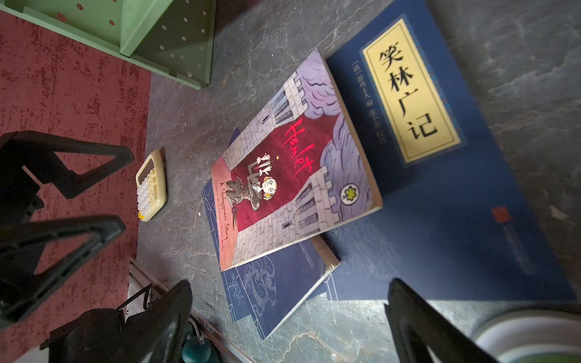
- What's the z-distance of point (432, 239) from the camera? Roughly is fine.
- approximately 124 millimeters
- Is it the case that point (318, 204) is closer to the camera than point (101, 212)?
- yes
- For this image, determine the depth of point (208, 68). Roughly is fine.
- approximately 363 millimeters
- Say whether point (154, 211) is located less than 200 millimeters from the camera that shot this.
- no
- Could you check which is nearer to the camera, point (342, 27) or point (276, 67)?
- point (342, 27)
